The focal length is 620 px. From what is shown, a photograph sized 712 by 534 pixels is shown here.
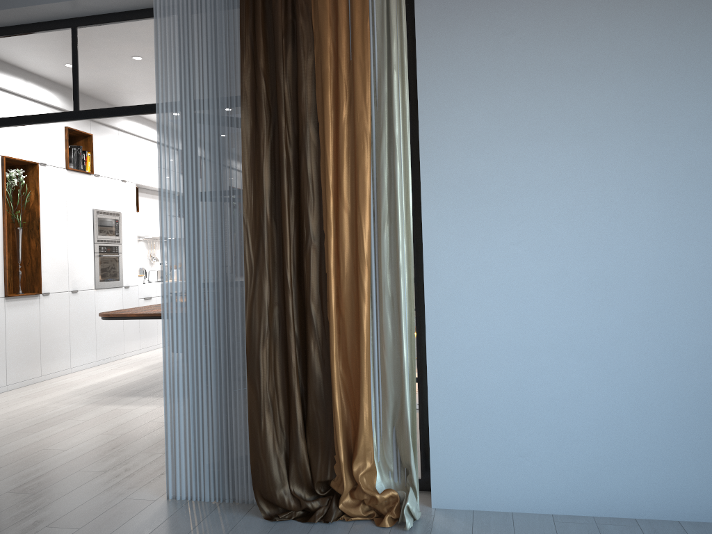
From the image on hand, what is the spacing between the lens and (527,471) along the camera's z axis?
2896 mm

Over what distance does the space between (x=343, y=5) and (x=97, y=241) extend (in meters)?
6.44

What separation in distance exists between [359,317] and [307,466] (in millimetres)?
755

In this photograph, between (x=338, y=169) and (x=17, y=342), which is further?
(x=17, y=342)

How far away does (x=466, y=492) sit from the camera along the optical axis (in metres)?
2.95

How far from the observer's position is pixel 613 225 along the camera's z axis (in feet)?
9.27

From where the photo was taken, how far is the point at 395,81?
2.94 metres

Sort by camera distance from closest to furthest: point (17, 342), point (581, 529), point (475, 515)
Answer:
point (581, 529) < point (475, 515) < point (17, 342)

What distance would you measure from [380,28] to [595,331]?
1.76 m

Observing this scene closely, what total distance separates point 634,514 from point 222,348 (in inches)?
82.8

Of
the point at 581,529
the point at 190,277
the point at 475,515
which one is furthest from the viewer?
the point at 190,277

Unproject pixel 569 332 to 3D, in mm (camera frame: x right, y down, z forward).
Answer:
(990, 380, 2863)

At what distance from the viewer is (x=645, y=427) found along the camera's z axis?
2791mm

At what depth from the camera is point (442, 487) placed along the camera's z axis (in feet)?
9.77

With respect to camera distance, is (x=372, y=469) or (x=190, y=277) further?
(x=190, y=277)

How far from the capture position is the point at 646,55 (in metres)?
2.80

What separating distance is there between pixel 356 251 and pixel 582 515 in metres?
1.61

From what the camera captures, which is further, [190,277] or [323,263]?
[190,277]

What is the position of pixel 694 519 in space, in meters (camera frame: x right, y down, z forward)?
(1.51, 1.20, 2.75)

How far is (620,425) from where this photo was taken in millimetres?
2814

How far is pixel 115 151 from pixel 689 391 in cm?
746

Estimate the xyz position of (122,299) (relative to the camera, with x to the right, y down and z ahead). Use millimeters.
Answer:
(-3130, 648, 8246)

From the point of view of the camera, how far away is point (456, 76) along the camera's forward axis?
9.78 ft
